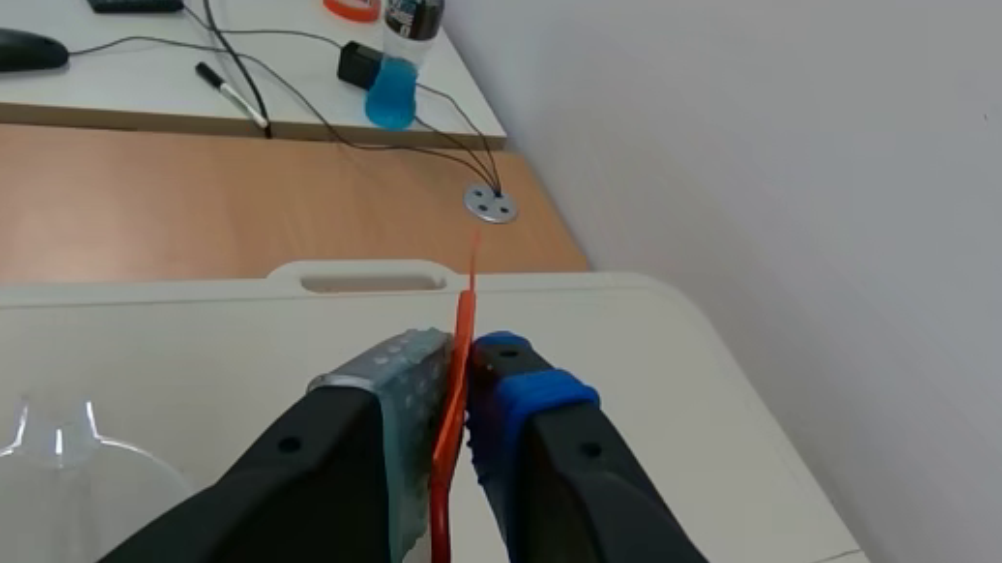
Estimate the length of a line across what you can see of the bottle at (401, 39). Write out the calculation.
True size ≈ 5.9 cm
Edge pixels: (384, 35), (429, 46)
Apparent size = √((429 - 384)² + (46 - 35)²) = 46 px
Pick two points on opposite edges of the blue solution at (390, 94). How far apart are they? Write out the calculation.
True size ≈ 9.3 cm
Edge pixels: (389, 128), (393, 57)
Apparent size = √((393 - 389)² + (128 - 57)²) = 71 px
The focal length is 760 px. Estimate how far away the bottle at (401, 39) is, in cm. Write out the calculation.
Distance = focal length × true size / apparent size = 760 × 5.9 / 46 = 97.5 cm
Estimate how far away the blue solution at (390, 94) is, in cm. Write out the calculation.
Distance = focal length × true size / apparent size = 760 × 9.3 / 71 = 99.5 cm
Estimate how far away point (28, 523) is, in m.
0.350
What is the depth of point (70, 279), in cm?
70.7
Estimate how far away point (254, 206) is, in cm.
85.4
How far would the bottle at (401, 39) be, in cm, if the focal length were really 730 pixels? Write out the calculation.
Distance = focal length × true size / apparent size = 730 × 5.9 / 46 = 93.6 cm
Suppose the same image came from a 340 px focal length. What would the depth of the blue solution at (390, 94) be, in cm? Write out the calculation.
Distance = focal length × true size / apparent size = 340 × 9.3 / 71 = 44.5 cm
